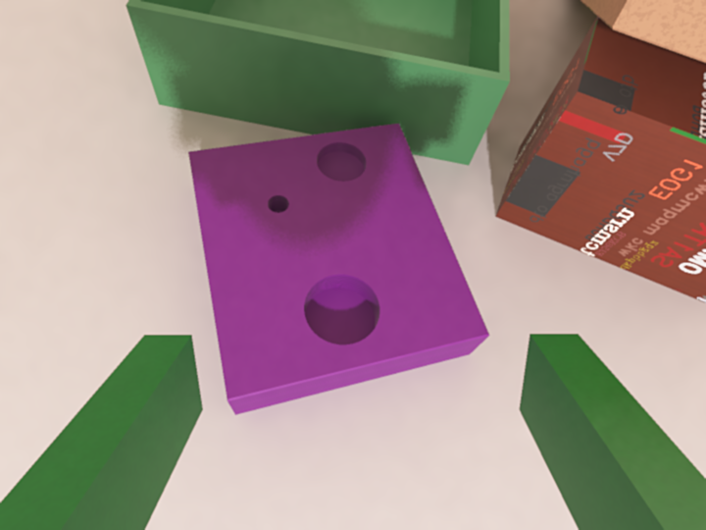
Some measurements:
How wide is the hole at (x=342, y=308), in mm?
about 27 mm
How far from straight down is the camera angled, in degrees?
about 29 degrees
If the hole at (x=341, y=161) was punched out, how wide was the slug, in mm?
about 21 mm
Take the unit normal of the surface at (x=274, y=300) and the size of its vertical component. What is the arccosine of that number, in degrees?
about 0 degrees
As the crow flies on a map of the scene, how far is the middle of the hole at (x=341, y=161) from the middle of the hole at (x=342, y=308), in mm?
about 67 mm
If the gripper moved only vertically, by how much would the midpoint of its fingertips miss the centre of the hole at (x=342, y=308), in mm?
about 41 mm
